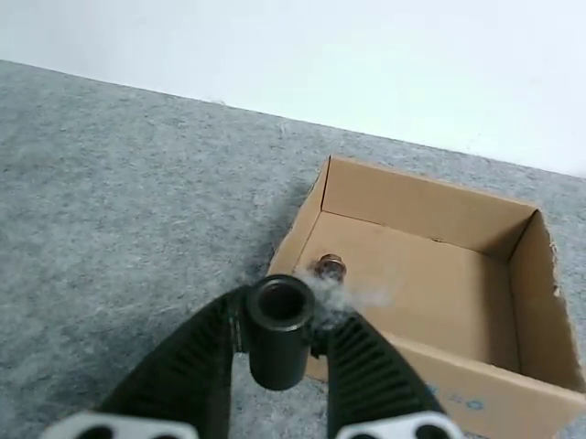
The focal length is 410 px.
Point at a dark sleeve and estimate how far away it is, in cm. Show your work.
Location: (276, 334)
Opposite edges: (231, 327), (311, 335)
Size in pixels = √((311 − 231)² + (335 − 327)²) = 80 px
Physical size ≈ 2.2 cm
Depth = focal length × physical size / size in pixels = 410 × 2.2 / 80 = 11.3 cm
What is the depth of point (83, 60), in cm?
48.7
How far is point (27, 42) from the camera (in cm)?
48.8
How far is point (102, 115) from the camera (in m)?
0.426
